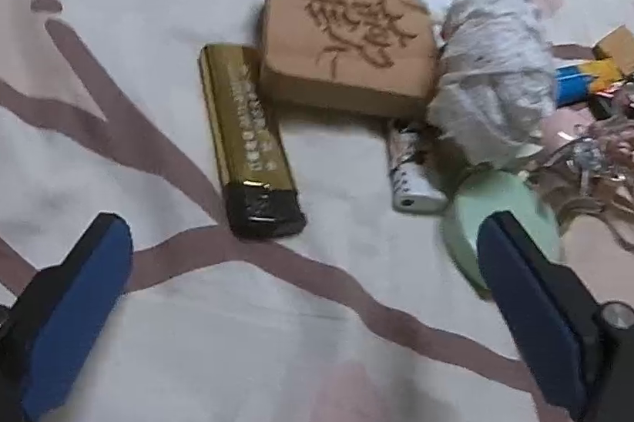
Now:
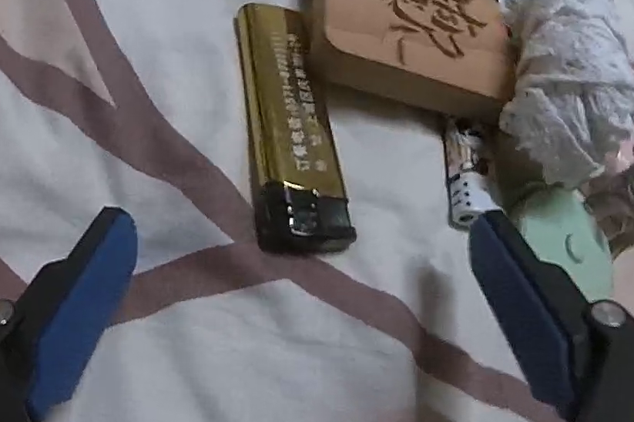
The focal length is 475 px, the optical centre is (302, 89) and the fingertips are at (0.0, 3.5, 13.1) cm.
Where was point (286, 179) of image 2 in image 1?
[244, 178]
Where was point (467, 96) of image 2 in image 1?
[397, 99]
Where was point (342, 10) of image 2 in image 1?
[281, 40]
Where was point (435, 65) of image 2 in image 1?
[366, 76]
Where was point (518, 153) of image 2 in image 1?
[444, 142]
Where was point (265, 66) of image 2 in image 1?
[223, 93]
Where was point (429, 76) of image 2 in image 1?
[360, 86]
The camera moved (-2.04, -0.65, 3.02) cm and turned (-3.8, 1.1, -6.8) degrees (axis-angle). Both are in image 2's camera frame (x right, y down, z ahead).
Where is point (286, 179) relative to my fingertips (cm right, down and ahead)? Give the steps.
In image 1: (244, 178)
Lens distortion: small
Corrected for the turn = (244, 178) rotated by (3.8, -1.1, 6.8) degrees = (227, 138)
Disparity in x = 227 − 286 = -59 px
Pixels from centre = 227 − 302 = -75 px
Depth = (focal length × move right − pixels from centre × move ahead) ÷ disparity = (475 × (-2.04) − (-75) × 3.02) ÷ (-59) = (-969 − (-226.5)) ÷ (-59) = -742.5 ÷ (-59) = 12.6 cm
Right of the camera = (x − centre x) × depth ÷ focal length = (286 − 302) × 12.6 ÷ 475 = -0.4 cm
Down from the camera = (y − centre y) × depth ÷ focal length = (179 − 89) × 12.6 ÷ 475 = 2.4 cm
Offset = (right, down, depth) − fingertips = (-0.4, 2.4, 12.6) − (0.0, 3.5, 13.1) = (-0.4, -1.1, -0.5) cm
Between the fingers? maybe
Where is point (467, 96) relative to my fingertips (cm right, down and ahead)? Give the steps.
In image 1: (397, 99)
Lens distortion: too large to triangulate
Depth by eye ≈ 14.6 cm
Right of the camera ≈ 5.3 cm
Down from the camera ≈ 0.2 cm
Offset = (right, down, depth) − fingertips = (5.3, 0.2, 14.6) − (0.0, 3.5, 13.1) = (5.3, -3.3, 1.5) cm
Between the fingers? no
